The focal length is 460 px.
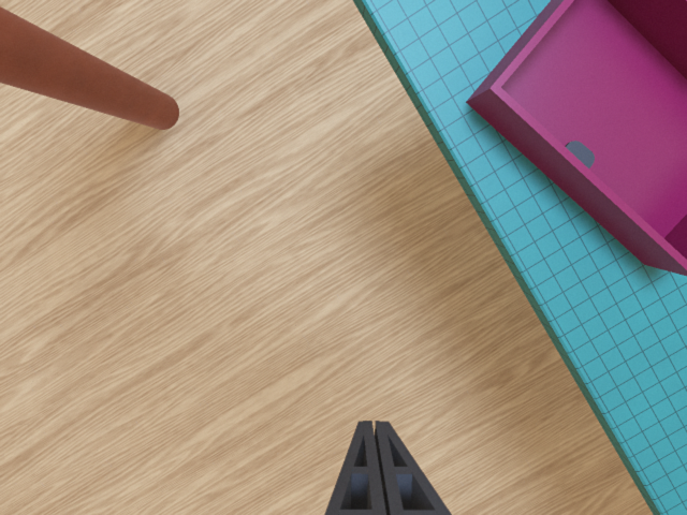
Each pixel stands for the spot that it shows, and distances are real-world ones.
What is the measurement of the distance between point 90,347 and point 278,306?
52.6cm

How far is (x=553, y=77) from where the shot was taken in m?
0.360

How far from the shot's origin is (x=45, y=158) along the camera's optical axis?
118.3cm

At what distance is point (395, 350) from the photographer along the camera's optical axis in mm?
1296

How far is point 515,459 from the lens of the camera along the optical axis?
4.474ft

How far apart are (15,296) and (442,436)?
4.066 ft

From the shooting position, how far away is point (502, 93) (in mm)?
310

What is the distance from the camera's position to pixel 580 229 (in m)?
0.384

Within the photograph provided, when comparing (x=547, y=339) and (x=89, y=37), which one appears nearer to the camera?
(x=89, y=37)

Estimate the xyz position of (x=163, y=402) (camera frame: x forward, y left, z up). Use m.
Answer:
(1.302, 0.504, -0.408)

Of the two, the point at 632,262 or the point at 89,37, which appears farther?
the point at 89,37

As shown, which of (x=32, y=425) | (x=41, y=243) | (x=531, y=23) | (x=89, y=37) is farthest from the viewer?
(x=32, y=425)

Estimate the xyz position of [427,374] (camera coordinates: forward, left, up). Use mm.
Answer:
(1311, -238, -332)

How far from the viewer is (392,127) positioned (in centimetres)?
119.6

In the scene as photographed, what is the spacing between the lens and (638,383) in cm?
40.8

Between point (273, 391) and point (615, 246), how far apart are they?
1083 millimetres

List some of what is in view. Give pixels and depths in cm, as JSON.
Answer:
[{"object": "bin", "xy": [608, 107], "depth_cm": 36.5}]

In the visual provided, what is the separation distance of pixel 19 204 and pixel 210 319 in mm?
569
